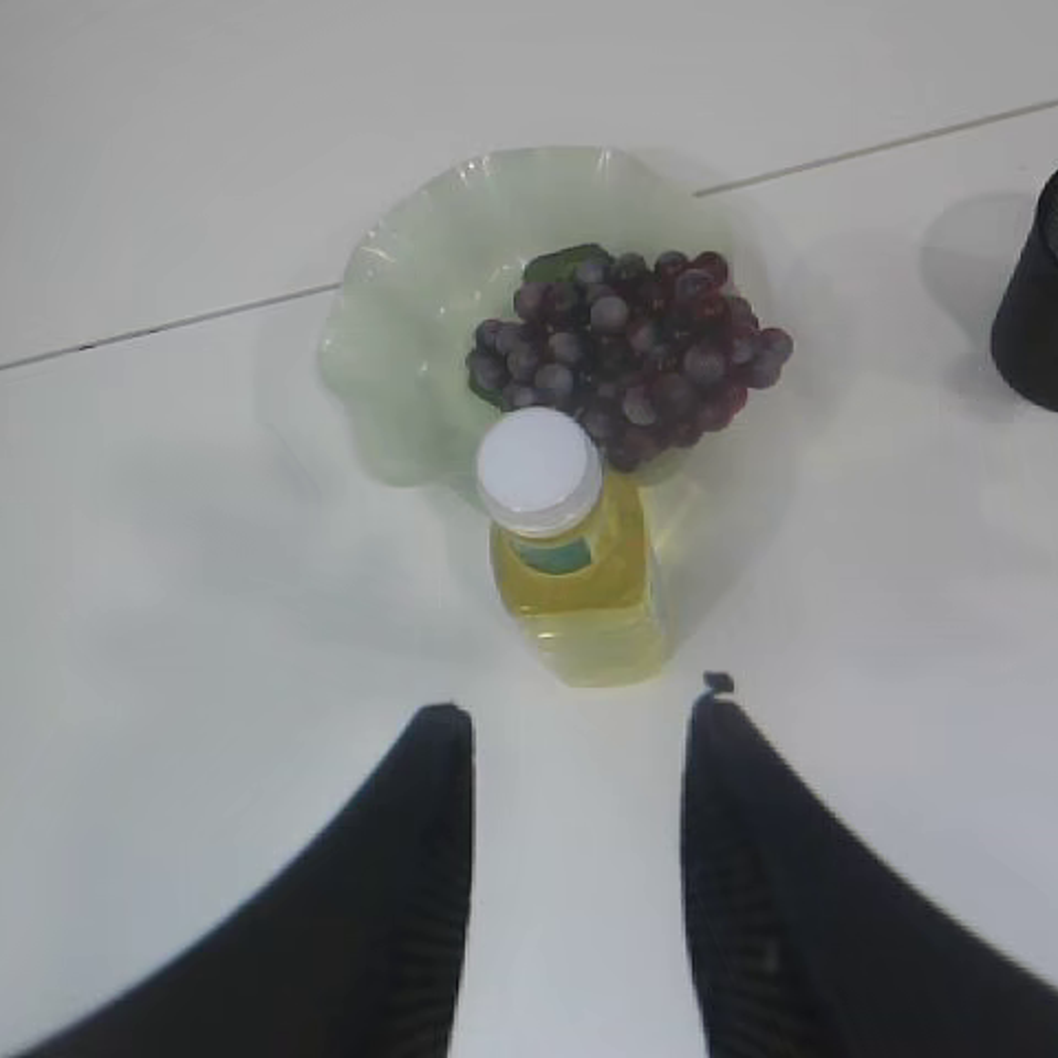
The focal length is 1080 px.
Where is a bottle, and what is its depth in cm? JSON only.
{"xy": [571, 556], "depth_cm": 38.8}
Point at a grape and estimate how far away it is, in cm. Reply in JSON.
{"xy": [611, 309], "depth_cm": 51.6}
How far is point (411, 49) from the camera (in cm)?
71.2
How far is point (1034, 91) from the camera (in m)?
0.62
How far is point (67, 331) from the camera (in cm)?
67.2
